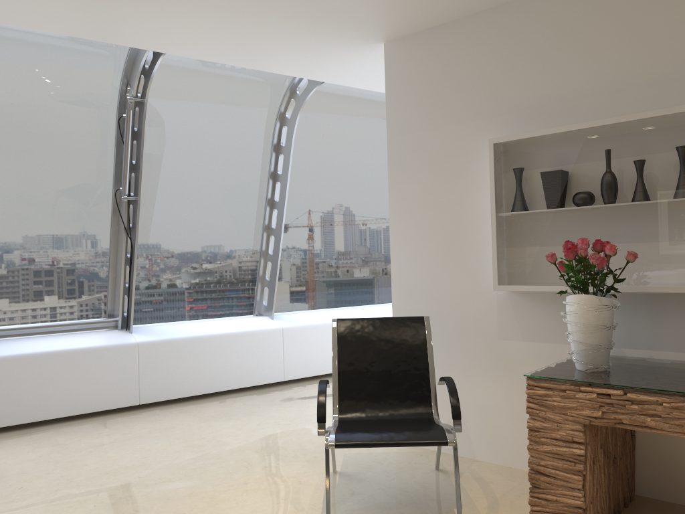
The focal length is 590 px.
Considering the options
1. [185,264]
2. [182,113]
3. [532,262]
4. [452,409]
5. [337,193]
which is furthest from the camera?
[337,193]

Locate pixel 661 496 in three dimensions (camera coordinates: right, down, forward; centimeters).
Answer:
(170, 127, 316)

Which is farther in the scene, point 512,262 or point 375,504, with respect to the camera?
point 512,262

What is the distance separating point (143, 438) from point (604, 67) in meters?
4.08

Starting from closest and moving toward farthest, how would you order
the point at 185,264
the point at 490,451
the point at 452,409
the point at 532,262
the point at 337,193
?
1. the point at 452,409
2. the point at 532,262
3. the point at 490,451
4. the point at 185,264
5. the point at 337,193

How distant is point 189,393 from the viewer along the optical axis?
577 centimetres

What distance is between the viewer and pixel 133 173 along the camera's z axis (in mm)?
5501

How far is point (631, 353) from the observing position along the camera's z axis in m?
3.24

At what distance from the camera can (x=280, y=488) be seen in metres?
3.48

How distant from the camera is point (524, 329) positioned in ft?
12.0

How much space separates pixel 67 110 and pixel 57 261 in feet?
4.45

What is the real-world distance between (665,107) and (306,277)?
15.1ft

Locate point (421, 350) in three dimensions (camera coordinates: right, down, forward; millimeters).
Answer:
(485, 576, 3661)

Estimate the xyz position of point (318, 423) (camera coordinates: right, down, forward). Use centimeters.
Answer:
(-12, 87, 309)

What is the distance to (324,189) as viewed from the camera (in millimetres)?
6871

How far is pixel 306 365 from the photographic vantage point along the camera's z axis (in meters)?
6.55

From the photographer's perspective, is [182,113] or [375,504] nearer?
[375,504]

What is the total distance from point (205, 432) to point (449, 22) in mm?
3546

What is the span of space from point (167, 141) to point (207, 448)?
2943 millimetres

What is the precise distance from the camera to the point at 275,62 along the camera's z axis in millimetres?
4669

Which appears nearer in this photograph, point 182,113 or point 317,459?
point 317,459

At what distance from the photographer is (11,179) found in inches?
198

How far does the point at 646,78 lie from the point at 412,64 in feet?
5.11
